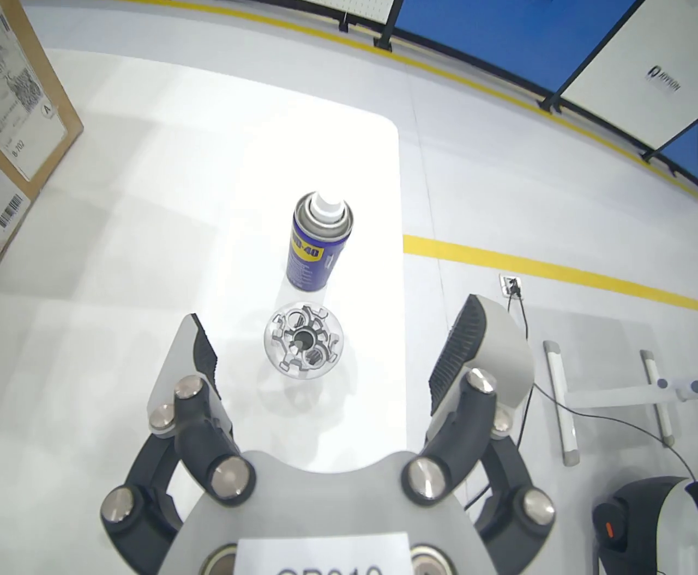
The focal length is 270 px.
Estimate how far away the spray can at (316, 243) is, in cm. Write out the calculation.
Physical span ≈ 4.0 cm
Edges: (291, 235), (341, 252)
Apparent span = sqrt((341 - 291)^2 + (252 - 235)^2) = 53 px
Depth = focal length * physical span / apparent span = 270 * 4.0 / 53 = 20.4 cm
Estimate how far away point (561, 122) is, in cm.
210.6
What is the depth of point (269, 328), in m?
0.197
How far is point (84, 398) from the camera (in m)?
0.194
